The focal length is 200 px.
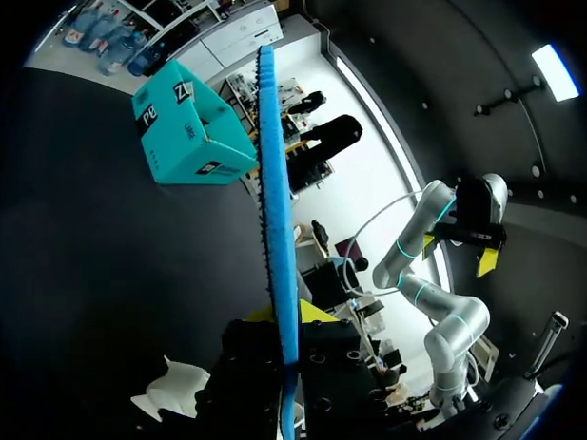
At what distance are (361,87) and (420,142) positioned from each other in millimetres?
1239

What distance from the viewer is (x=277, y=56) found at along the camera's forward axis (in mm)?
2590

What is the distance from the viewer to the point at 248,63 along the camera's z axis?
8.189ft

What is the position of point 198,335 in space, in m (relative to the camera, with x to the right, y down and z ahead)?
(-0.163, 0.198, 0.274)

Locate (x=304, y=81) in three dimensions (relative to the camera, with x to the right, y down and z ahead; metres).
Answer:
(0.208, -2.501, 2.989)

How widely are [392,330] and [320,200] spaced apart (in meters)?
3.043

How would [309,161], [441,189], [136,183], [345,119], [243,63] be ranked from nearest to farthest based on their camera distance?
[136,183] → [441,189] → [345,119] → [309,161] → [243,63]

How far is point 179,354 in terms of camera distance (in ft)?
0.705

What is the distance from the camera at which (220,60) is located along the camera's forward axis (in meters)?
2.191

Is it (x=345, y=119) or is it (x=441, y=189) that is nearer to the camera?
(x=441, y=189)

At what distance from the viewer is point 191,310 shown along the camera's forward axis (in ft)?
0.973

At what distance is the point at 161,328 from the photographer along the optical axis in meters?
0.216

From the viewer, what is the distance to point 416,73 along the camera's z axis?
6.476ft

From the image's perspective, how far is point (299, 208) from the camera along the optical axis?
3266 mm

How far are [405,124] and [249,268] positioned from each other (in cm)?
317.7

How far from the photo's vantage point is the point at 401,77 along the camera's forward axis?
2.283 metres

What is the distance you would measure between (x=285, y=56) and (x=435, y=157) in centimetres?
303.6

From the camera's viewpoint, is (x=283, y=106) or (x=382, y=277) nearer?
(x=382, y=277)

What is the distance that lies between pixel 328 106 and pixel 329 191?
58.27 inches

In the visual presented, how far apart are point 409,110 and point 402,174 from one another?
3.619 ft

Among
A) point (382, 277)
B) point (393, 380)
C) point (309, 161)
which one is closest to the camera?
point (382, 277)

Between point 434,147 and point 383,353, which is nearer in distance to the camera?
point 434,147

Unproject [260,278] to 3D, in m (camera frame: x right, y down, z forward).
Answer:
(-0.106, 0.187, 0.614)
